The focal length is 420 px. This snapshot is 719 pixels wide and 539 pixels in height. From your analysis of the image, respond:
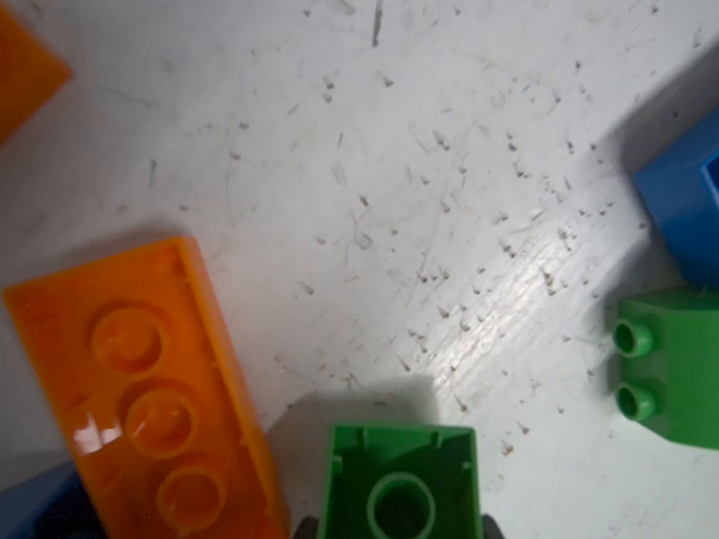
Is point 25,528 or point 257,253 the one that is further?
point 257,253

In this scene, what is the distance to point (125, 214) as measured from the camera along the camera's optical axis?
0.09 m

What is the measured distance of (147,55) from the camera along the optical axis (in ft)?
0.30

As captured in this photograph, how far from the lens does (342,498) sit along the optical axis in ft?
0.30

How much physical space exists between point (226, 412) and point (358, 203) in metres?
0.05

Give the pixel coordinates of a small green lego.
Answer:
(398, 514)

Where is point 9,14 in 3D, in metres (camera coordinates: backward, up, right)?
(-0.080, 0.040, -0.059)

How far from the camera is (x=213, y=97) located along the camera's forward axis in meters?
0.09

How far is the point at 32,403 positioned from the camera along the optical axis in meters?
0.09

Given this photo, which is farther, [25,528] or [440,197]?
[440,197]

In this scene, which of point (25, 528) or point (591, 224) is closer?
point (25, 528)

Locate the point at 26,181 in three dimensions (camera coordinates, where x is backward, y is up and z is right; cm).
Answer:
(-9.1, 1.6, -6.5)

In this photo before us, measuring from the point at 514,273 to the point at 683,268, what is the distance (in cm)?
4.5

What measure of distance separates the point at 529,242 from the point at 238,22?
0.08 m

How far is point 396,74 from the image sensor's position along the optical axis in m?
0.10

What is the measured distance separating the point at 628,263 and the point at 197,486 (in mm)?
115

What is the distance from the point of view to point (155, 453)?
0.09 m

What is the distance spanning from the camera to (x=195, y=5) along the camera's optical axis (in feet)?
0.30
